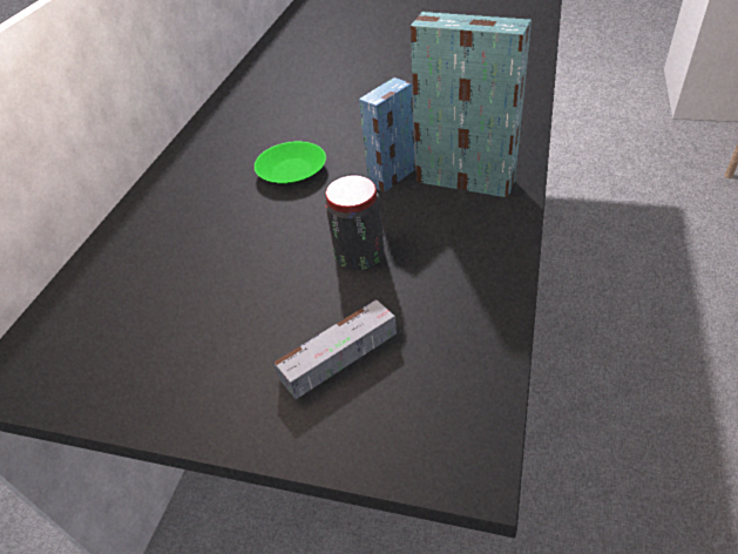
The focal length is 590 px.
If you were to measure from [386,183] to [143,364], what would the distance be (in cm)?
52.5

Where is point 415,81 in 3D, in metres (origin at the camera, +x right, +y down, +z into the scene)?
(0.077, -0.319, 0.973)

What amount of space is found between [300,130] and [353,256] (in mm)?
472

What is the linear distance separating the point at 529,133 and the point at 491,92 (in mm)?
298

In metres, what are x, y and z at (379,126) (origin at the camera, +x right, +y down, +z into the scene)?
(0.018, -0.255, 1.007)

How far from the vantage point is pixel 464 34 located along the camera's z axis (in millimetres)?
889

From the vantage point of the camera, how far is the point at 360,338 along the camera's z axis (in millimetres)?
805

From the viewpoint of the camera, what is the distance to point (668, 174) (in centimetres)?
220.0

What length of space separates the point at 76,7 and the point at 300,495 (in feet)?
3.684

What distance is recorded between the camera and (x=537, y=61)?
4.645ft

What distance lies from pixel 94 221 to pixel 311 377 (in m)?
0.585

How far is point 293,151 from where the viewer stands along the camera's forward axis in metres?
1.208

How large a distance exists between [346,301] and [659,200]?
1630 mm

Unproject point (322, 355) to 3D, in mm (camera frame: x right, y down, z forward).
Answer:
(-63, 105, 789)

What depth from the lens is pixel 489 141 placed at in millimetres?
993

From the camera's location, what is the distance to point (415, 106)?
1.004m

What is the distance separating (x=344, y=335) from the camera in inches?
31.89

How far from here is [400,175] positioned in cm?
111.6
